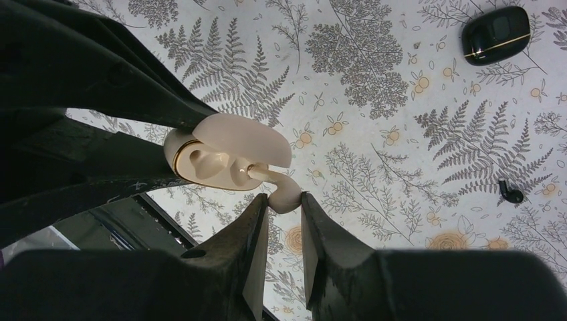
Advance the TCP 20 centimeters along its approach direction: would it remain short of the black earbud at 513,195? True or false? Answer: false
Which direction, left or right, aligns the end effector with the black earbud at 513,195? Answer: Should be right.
